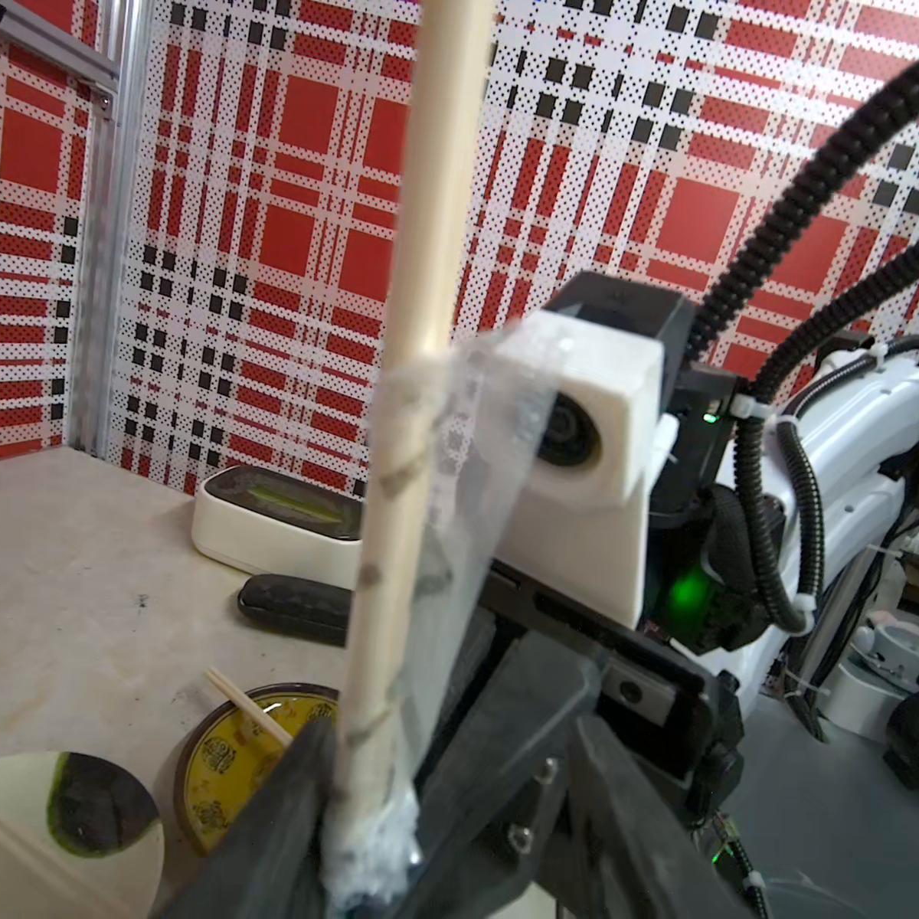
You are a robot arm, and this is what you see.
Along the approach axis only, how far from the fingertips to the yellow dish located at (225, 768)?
The remaining forward travel before the fingers are even with the yellow dish located at (225, 768) is 6.1 in.

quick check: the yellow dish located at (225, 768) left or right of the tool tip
To bring the tool in line with the yellow dish located at (225, 768), nudge it left.

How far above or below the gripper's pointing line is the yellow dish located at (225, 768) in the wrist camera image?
In the wrist view, the vertical jog that puts the tool tip in line with the yellow dish located at (225, 768) is 9.5 in down.

